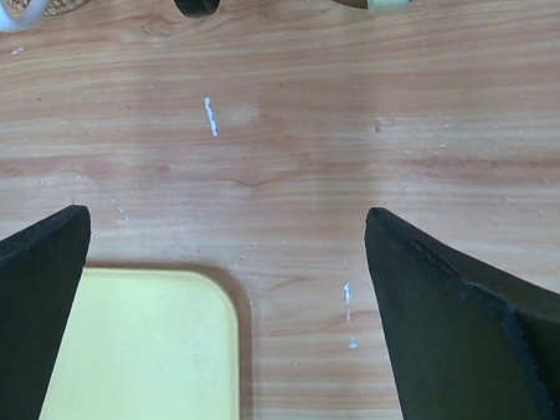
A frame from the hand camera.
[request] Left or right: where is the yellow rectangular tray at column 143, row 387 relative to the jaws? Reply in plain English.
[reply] Left, no doubt.
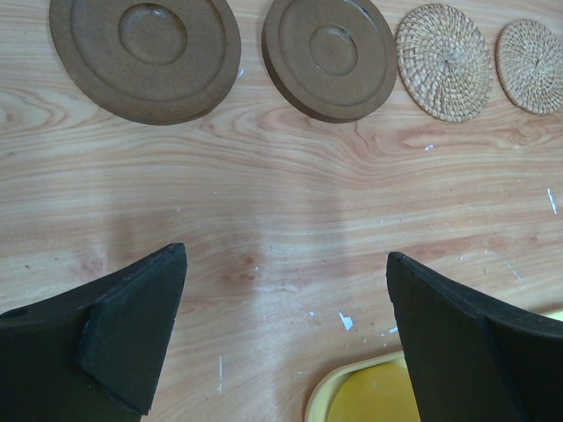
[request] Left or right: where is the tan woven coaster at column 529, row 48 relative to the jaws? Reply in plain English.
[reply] Right, no doubt.
